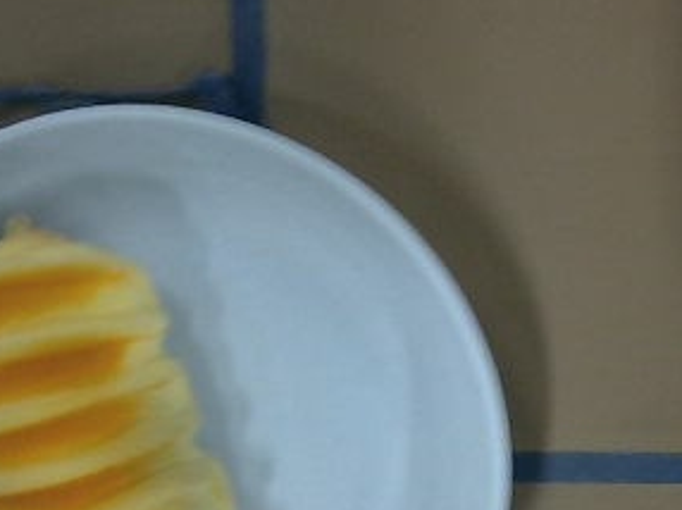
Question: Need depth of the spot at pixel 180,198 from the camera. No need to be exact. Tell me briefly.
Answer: The spot at pixel 180,198 sits about 13 inches away.

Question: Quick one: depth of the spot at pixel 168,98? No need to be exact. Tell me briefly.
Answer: The depth is 13 inches.

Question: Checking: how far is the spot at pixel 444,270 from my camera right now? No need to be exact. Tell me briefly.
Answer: The spot at pixel 444,270 sits about 12 inches away.

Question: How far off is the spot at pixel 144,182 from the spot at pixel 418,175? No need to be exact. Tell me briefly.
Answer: Approximately 3 inches.

